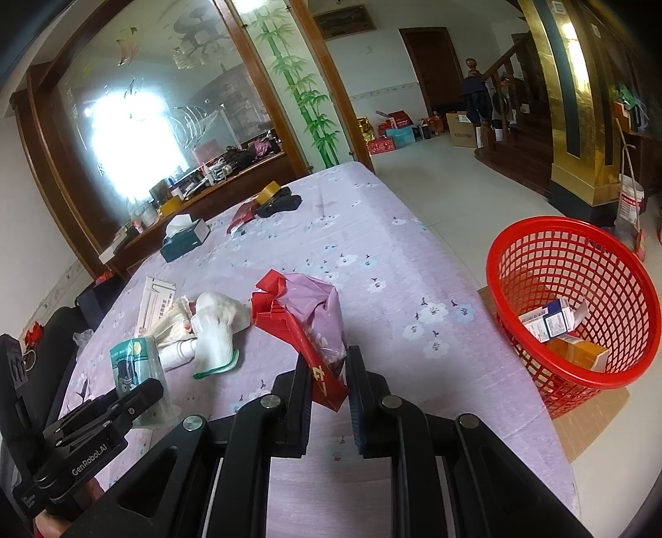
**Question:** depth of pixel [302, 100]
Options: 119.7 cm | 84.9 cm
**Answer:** 84.9 cm

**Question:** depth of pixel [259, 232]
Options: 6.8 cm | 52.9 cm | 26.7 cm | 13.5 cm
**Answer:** 52.9 cm

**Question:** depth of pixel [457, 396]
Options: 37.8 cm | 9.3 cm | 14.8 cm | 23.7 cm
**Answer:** 14.8 cm

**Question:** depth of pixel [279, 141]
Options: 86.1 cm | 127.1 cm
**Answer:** 86.1 cm

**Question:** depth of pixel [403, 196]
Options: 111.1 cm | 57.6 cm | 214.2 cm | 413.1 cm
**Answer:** 214.2 cm

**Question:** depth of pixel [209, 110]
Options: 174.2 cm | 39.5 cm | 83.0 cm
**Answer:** 83.0 cm

